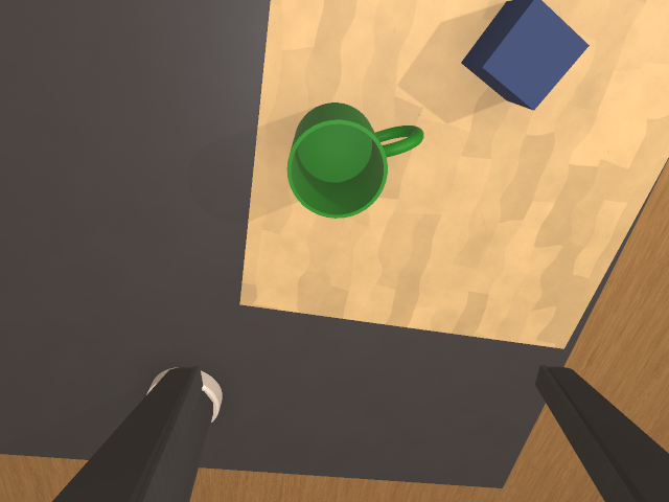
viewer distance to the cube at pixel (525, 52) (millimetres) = 318
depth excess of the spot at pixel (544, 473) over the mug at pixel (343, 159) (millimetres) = 1512
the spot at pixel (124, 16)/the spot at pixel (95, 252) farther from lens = spot at pixel (95, 252)
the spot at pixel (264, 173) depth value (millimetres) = 413
